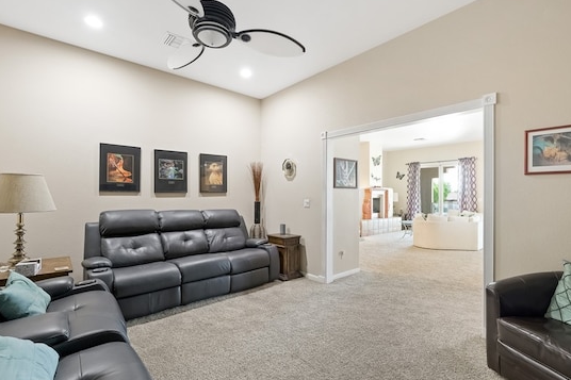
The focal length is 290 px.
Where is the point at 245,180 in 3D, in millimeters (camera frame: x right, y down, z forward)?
(-716, -175, 5273)

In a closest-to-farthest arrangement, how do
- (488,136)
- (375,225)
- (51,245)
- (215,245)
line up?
(488,136) < (51,245) < (215,245) < (375,225)

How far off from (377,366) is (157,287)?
2320 mm

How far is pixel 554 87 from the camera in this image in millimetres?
2308

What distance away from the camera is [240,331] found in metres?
2.82

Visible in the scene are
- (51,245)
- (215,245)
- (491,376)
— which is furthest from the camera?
(215,245)

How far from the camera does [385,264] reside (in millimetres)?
5456

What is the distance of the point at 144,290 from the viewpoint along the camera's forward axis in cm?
311

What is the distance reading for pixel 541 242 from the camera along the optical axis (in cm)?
238

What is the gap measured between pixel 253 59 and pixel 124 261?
2999mm

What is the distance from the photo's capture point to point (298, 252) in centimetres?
467

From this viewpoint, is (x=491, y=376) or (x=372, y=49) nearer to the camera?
(x=491, y=376)

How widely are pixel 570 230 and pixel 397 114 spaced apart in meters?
1.88

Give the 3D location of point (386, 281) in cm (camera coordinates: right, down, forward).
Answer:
(150, 136, 439)

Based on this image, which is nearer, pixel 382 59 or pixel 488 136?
pixel 488 136

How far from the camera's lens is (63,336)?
1575 mm

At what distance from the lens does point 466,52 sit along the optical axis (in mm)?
2831

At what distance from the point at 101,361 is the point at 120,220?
8.10 feet

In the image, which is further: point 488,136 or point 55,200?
point 55,200

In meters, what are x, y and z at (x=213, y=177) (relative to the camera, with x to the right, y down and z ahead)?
(-1.18, -0.21, 4.83)

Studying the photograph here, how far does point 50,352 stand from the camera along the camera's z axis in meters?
1.39

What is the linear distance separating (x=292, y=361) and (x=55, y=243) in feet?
10.1

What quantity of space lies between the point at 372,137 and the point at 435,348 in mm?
7023
